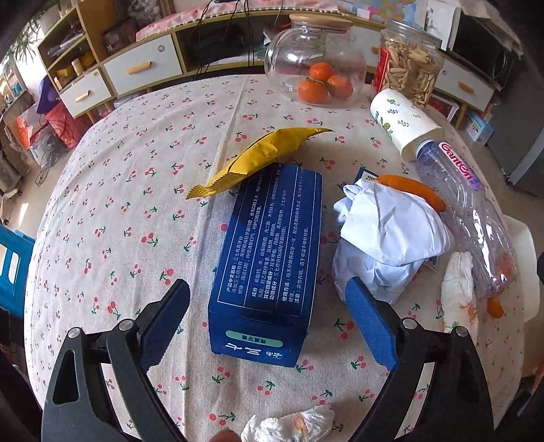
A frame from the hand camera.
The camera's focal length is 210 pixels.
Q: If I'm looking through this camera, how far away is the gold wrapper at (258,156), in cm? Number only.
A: 12.9
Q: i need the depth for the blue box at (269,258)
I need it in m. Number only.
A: 0.116
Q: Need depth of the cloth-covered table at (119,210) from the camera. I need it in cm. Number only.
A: 18.5
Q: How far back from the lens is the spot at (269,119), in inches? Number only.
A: 9.2
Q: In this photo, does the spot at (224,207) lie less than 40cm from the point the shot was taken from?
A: yes
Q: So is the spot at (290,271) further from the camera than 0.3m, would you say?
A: no
